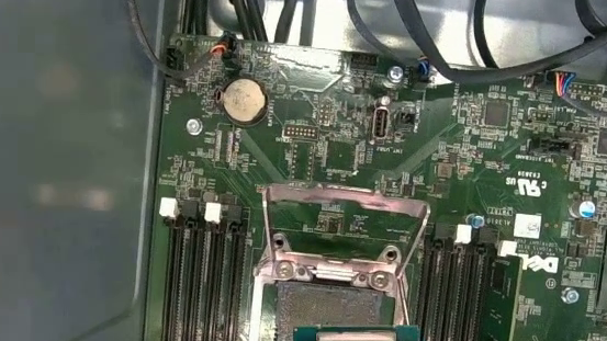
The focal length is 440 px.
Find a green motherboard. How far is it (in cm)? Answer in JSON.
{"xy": [505, 162], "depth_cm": 21.7}
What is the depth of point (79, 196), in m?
0.15
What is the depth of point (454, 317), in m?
0.22
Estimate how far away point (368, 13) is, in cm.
22.6
